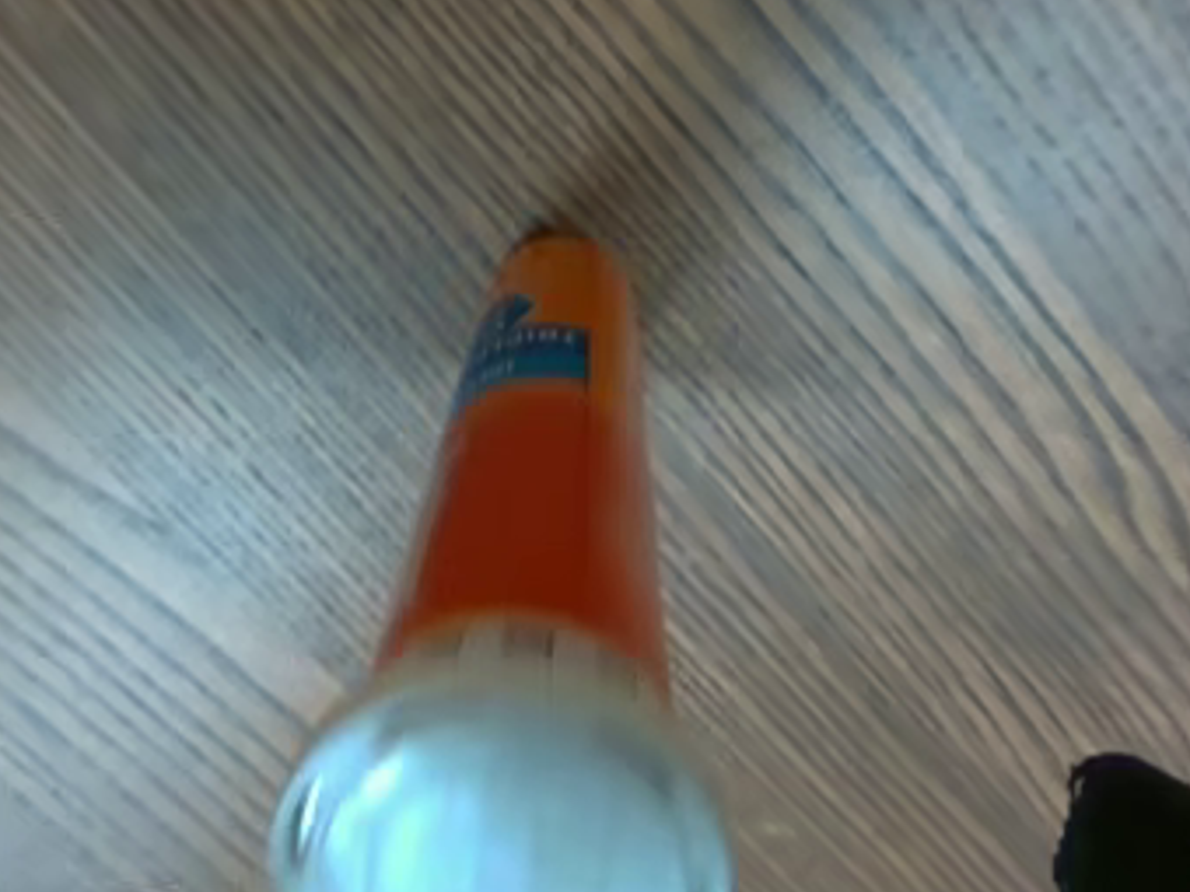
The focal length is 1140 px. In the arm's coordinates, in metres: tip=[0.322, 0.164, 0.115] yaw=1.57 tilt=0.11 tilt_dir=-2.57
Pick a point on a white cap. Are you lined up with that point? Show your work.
White cap: at (502, 858)
Going straight down, the gripper lands at: (507, 796)
Error right in the image: about 0.001 m
Error up in the image: about 0.005 m, after correcting for the viewing angle (in raw pixels, the point is below the landing spot)
Image right, in the arm's axes = (cos(yaw), sin(yaw)) = (cos(1.57), sin(1.57)) = (0.001, 1.000)
Image up, in the arm's axes = (-sin(yaw), cos(yaw)) = (-1.000, 0.001)
Move = error right * image right + error up * image up = 0.001 * (0.001, 1.000) + 0.005 * (-1.000, 0.001) = (-0.005, 0.001) m
New position = tip + move = (0.322, 0.164) + (-0.005, 0.001) = (0.317, 0.165) m
Length of the move = sqrt((-0.005)^2 + 0.001^2) = 0.005 m
Lined up (within 0.02 m)? 0.005 < 0.02, so yes
